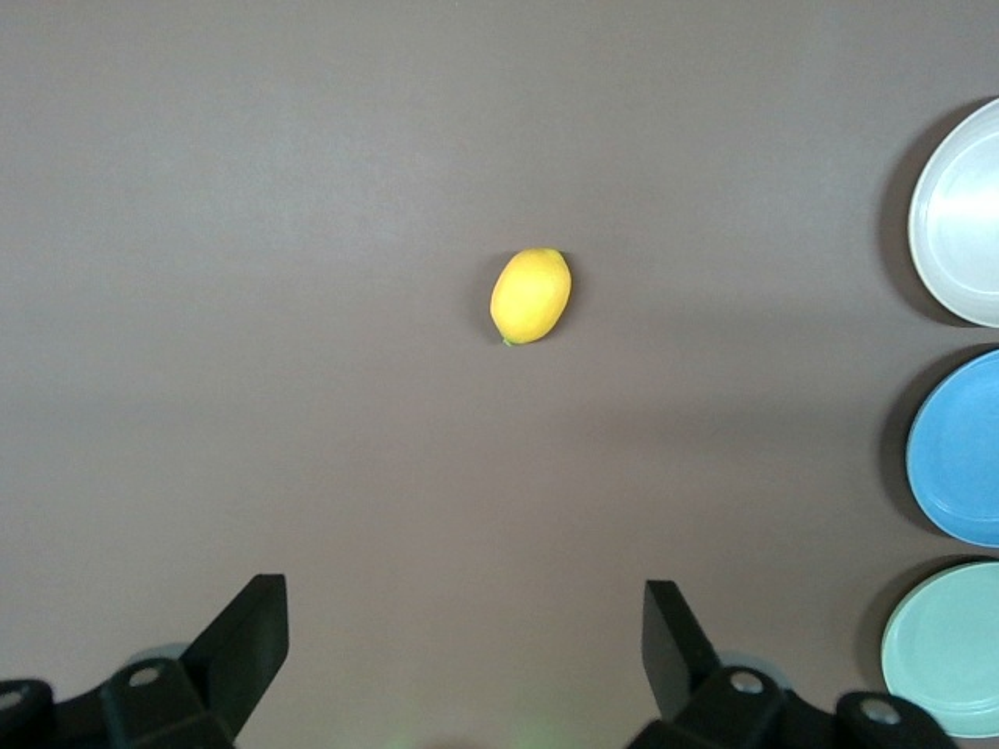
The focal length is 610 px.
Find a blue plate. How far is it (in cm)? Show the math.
Position in the image: (952, 456)
Endpoints: (952, 373), (952, 536)
Apparent size = 536 - 373 = 163 px
Physical size: about 15.9 cm
Distance = focal length * physical size / apparent size = 610 * 15.9 / 163 = 59.5 cm
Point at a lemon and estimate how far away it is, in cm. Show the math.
Position in the image: (536, 281)
Endpoints: (530, 248), (530, 340)
Apparent size = 340 - 248 = 92 px
Physical size: about 7.8 cm
Distance = focal length * physical size / apparent size = 610 * 7.8 / 92 = 51.7 cm
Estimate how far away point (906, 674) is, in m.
0.62
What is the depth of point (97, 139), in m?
0.55
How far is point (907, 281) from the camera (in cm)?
54.7
